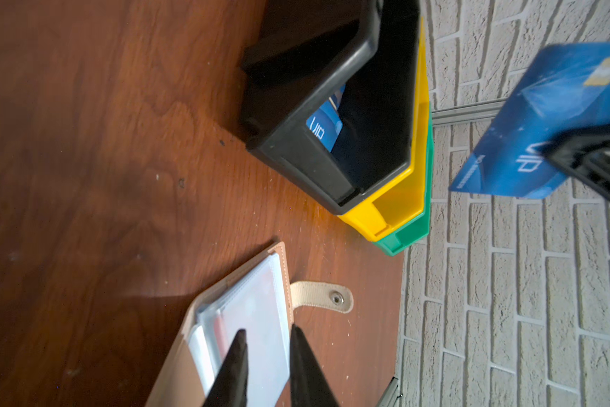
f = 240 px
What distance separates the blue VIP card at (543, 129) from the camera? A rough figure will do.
16 centimetres
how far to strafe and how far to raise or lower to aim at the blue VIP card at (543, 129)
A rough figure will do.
right by 19 centimetres, up by 6 centimetres
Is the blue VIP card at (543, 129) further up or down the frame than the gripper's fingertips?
up
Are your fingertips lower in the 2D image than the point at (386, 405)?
no
